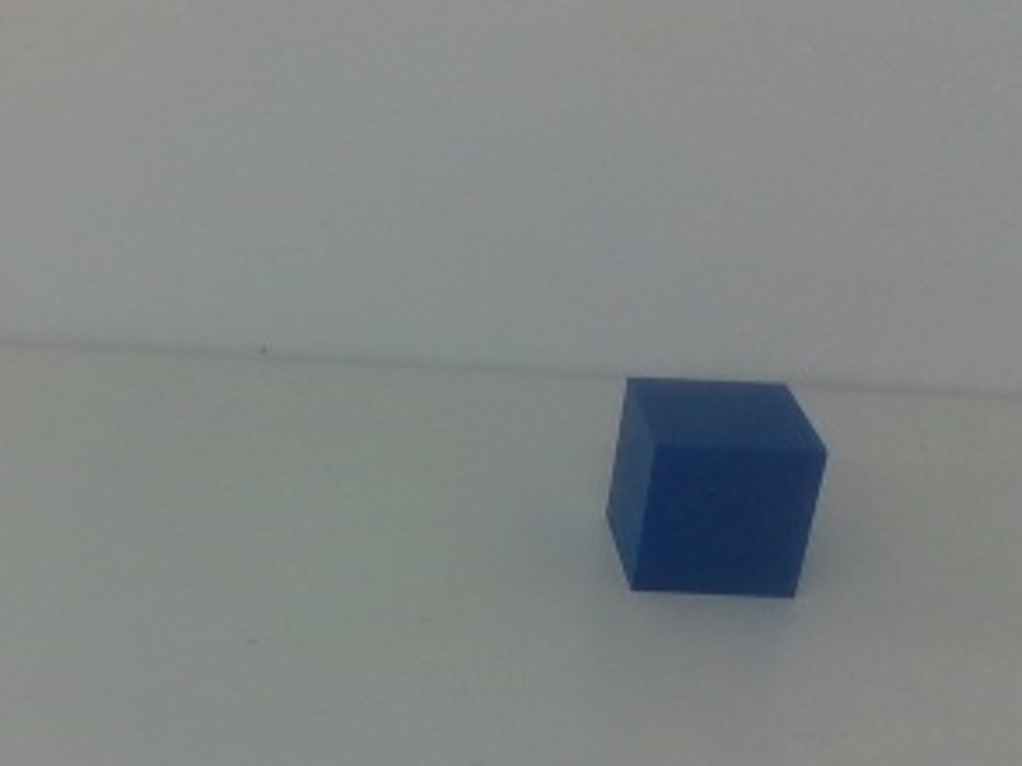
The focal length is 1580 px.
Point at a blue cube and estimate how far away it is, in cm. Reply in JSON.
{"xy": [722, 456], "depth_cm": 46.2}
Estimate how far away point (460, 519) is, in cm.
53.1
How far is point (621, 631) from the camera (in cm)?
47.1
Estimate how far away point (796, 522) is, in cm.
47.4
